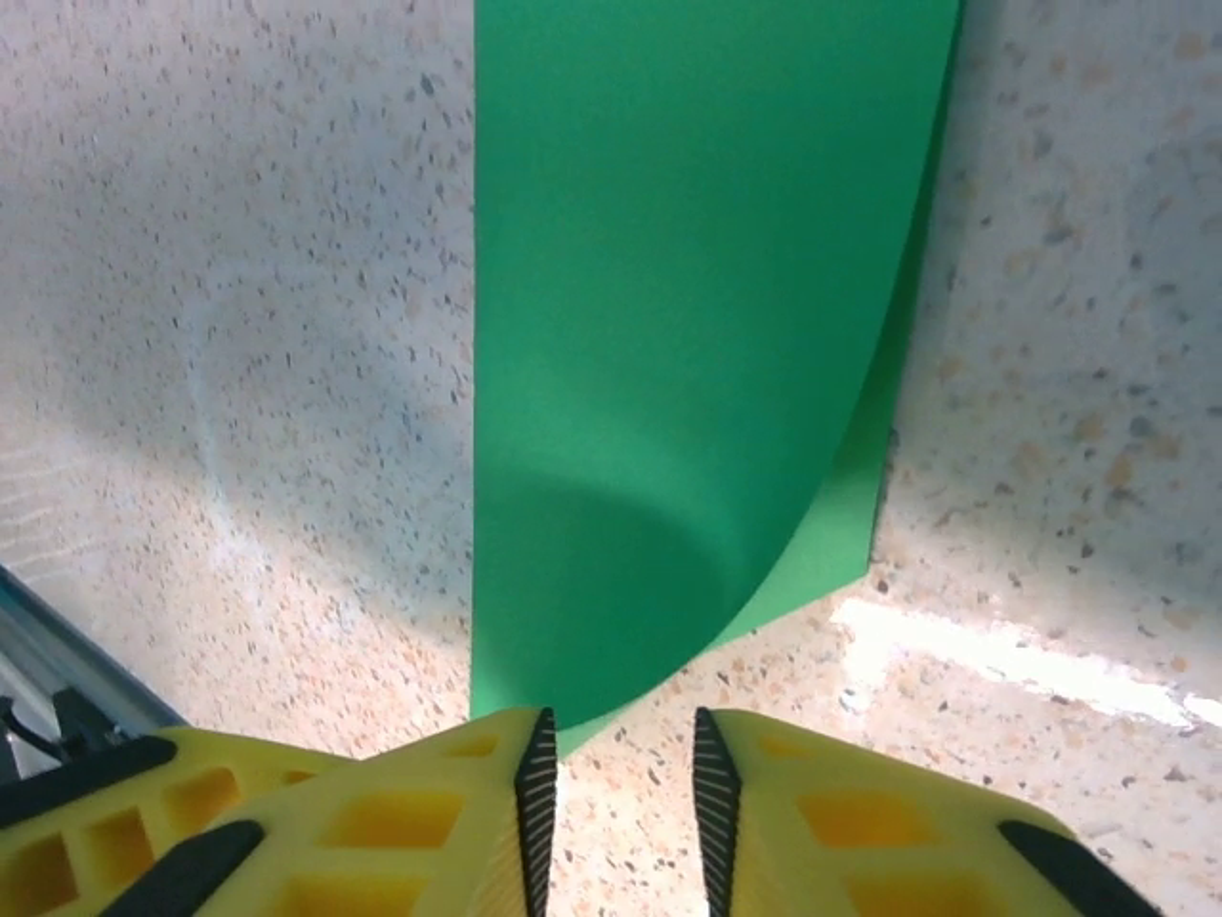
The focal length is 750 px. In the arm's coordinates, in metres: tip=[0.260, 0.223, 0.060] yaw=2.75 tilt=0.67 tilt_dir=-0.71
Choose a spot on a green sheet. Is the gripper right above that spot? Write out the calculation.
Green sheet: at (701, 209)
Going straight down, the gripper lands at: (801, 597)
Gap right in the image ≈ -0.020 m
Gap up in the image ≈ 0.067 m
Image right, in the arm's axes = (cos(yaw), sin(yaw)) = (cos(2.75), sin(2.75)) = (-0.924, 0.382)
Image up, in the arm's axes = (-sin(yaw), cos(yaw)) = (-0.382, -0.924)
Move = gap right × image right + gap up × image up = -0.020 × (-0.924, 0.382) + 0.067 × (-0.382, -0.924) = (-0.007, -0.070) m
New position = tip + move = (0.260, 0.223) + (-0.007, -0.070) = (0.253, 0.153) m
Length of the move = √((-0.007)² + (-0.070)²) = 0.070 m
Lined up (within 0.02 m)? 0.070 ≥ 0.02, so no
